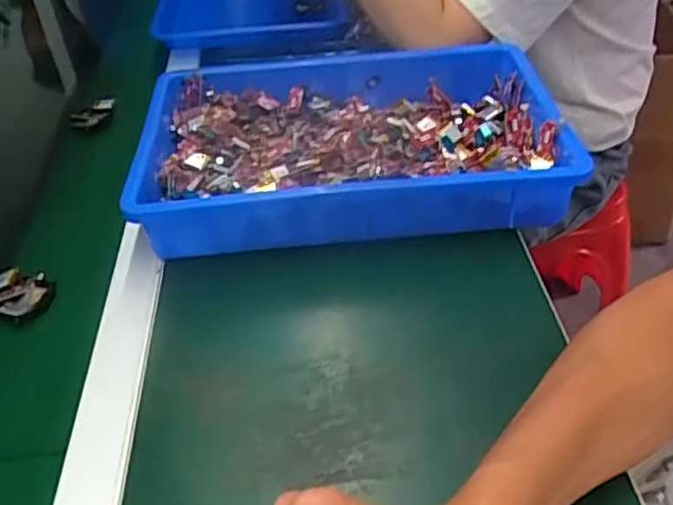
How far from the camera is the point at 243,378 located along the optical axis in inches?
18.77

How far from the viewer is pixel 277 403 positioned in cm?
45.8

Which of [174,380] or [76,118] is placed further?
[76,118]

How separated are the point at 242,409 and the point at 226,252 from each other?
0.522 feet

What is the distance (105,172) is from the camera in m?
0.866

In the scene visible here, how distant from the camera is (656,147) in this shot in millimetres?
1445

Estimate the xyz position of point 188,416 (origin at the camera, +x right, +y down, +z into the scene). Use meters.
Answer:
(-0.097, 0.108, 0.452)

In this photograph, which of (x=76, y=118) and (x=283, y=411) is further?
(x=76, y=118)

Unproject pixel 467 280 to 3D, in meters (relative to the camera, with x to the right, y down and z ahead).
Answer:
(0.104, 0.022, 0.545)

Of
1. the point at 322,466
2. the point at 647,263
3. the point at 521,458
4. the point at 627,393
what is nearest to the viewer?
the point at 521,458

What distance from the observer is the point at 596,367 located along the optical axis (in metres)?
0.392

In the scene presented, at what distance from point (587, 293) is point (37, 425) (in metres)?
1.097

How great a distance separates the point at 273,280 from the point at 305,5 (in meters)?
0.513

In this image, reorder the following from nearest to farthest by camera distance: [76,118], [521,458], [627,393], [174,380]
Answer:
[521,458]
[627,393]
[174,380]
[76,118]

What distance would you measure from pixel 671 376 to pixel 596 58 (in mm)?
601

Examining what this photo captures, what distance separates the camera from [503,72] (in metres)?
0.706

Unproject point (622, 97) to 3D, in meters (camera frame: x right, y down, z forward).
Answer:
(0.370, -0.201, 0.892)

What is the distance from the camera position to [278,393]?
466mm

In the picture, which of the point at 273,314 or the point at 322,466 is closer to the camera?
the point at 322,466

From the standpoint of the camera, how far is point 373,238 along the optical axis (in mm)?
570

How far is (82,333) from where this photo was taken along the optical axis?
106.8 cm

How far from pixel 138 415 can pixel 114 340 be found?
0.093 meters

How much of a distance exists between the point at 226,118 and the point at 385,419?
36.3cm
